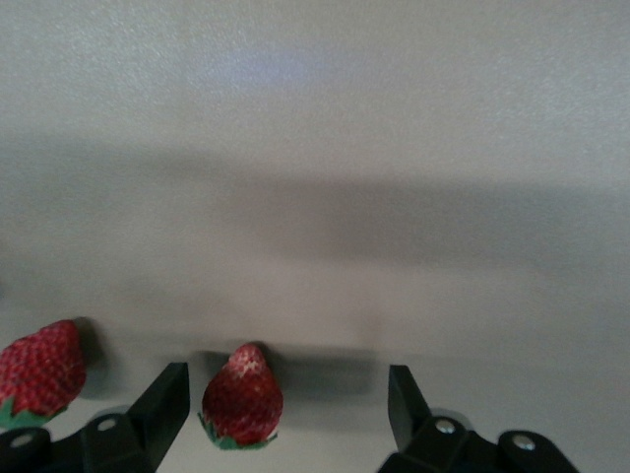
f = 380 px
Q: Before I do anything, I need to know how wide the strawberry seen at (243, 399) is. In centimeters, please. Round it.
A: ~3 centimetres
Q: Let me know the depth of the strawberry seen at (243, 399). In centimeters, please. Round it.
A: ~14 centimetres
